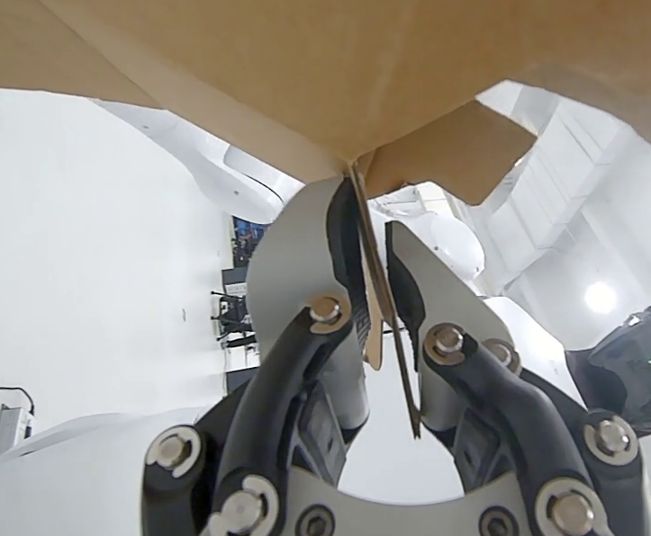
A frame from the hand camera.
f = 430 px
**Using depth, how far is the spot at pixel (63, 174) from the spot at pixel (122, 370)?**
~1.23 m

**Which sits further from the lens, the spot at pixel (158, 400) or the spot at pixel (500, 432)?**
The spot at pixel (158, 400)

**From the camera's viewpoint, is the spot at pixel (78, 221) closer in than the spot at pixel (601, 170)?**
Yes

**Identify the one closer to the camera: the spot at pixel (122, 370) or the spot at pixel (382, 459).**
The spot at pixel (382, 459)

